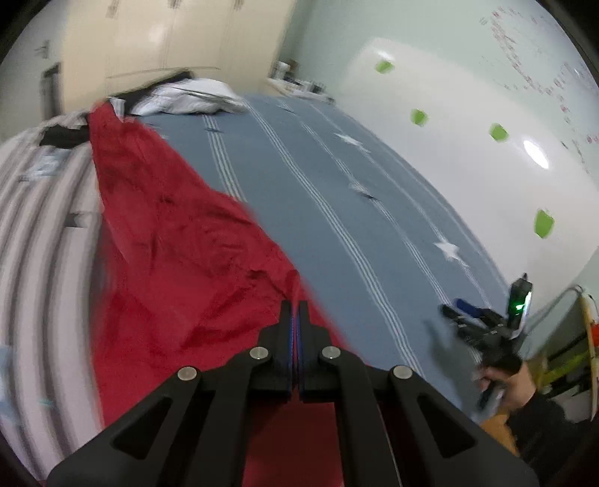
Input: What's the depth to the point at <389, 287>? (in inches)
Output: 15.7 inches
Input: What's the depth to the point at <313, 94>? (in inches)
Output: 43.7 inches
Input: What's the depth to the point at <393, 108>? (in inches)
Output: 34.2 inches
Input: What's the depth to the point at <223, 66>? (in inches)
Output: 45.9 inches
